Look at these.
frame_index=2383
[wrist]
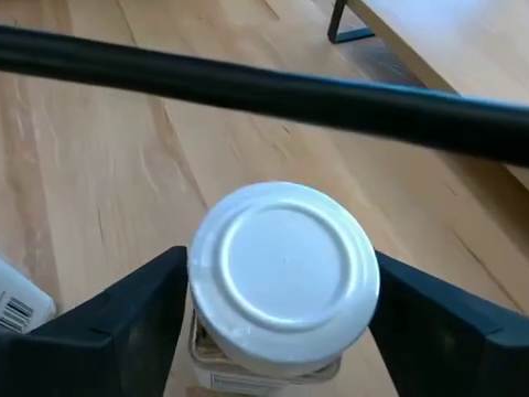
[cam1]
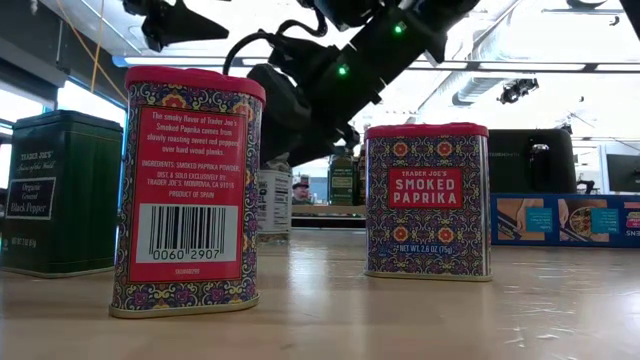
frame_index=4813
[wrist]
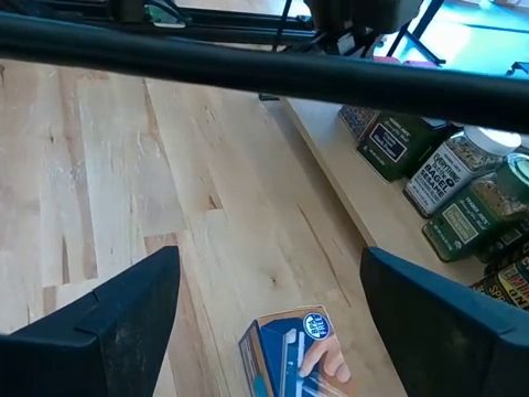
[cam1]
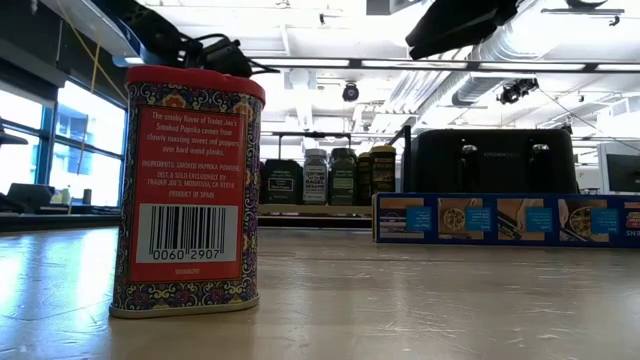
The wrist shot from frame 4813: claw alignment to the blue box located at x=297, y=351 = right 29 mm and down 127 mm
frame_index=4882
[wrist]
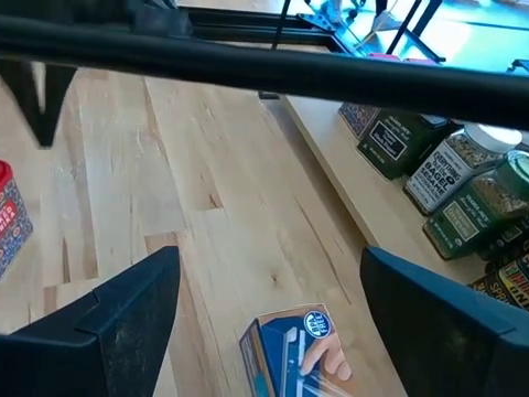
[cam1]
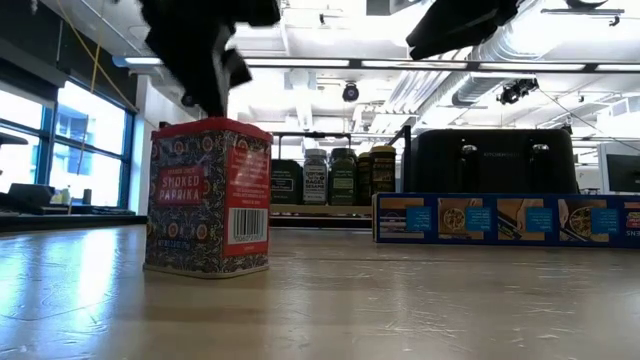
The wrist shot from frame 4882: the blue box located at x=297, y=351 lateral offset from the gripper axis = right 29 mm
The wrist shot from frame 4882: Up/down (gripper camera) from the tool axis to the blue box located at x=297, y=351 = down
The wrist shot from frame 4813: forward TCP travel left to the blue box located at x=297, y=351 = 96 mm
